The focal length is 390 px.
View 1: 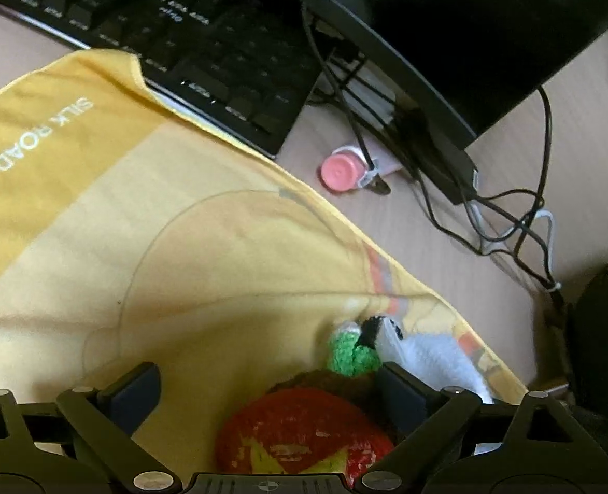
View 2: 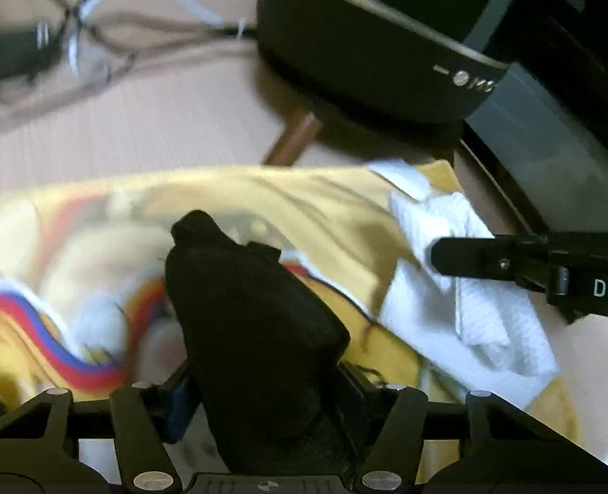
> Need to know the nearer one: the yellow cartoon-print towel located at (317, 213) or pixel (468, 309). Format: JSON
{"value": "pixel (468, 309)"}
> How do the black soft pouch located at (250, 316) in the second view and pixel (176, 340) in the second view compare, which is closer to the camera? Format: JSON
{"value": "black soft pouch located at (250, 316) in the second view"}
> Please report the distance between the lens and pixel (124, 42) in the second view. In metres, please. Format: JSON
{"value_m": 0.327}
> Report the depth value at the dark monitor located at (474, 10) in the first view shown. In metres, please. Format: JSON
{"value_m": 0.197}
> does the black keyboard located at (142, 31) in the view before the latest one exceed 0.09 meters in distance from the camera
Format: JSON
{"value": true}
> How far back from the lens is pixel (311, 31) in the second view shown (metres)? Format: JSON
{"value_m": 0.218}
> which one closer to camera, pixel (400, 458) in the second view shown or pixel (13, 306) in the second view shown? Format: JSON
{"value": "pixel (400, 458) in the second view shown"}
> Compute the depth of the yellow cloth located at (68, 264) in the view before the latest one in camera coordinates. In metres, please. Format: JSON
{"value_m": 0.143}
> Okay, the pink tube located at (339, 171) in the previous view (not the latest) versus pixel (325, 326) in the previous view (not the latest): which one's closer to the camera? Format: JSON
{"value": "pixel (325, 326) in the previous view (not the latest)"}
